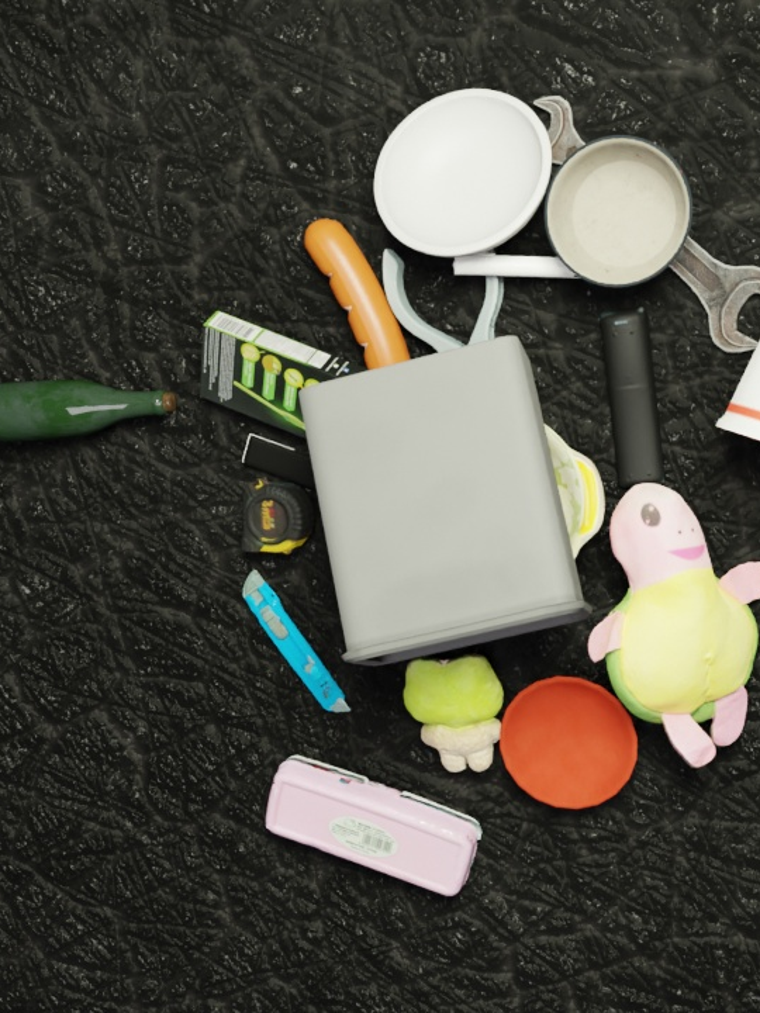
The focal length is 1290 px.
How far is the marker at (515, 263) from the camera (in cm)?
106.9
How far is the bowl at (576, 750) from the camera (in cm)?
114.9
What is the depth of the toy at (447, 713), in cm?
116.3
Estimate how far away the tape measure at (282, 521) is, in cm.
116.9
